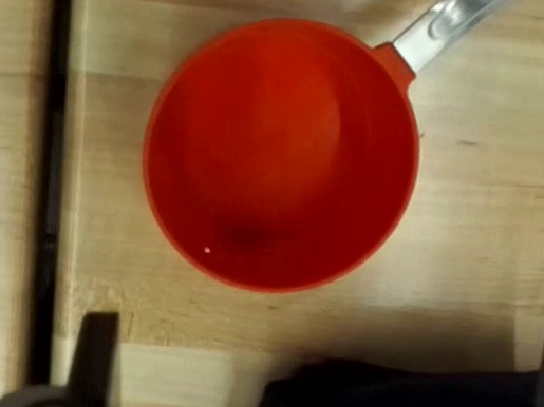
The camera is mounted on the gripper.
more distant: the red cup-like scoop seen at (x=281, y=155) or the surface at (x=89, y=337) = red cup-like scoop seen at (x=281, y=155)
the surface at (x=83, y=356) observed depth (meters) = 0.130
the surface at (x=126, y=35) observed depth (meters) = 0.283
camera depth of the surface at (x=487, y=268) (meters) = 0.318
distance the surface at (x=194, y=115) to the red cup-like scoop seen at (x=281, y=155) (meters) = 0.036
